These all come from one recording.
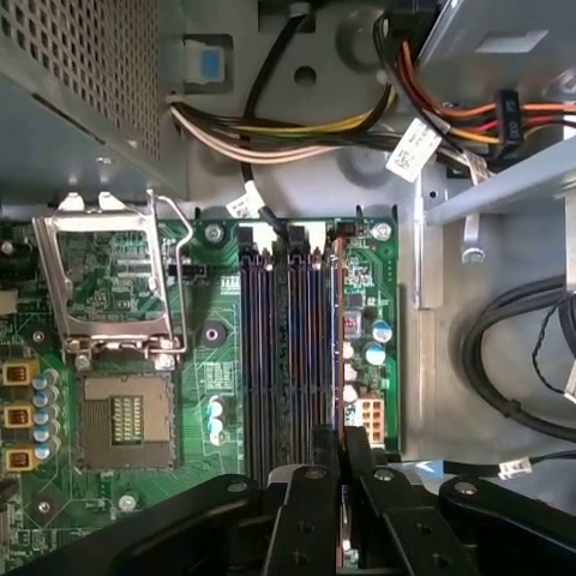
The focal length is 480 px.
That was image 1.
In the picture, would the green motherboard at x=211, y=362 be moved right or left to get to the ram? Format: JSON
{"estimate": "right"}
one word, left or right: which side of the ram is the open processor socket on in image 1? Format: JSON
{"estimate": "left"}
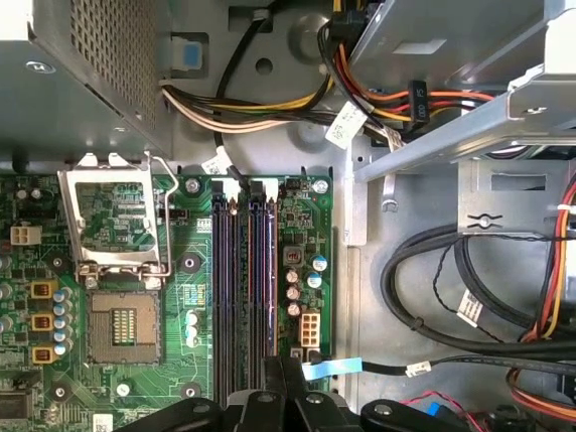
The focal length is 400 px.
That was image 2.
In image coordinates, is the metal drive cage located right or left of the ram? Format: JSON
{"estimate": "right"}
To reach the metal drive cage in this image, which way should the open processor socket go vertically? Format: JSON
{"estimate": "up"}
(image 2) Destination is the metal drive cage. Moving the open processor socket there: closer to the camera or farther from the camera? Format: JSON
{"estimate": "closer"}
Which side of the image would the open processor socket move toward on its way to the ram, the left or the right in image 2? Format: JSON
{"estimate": "right"}
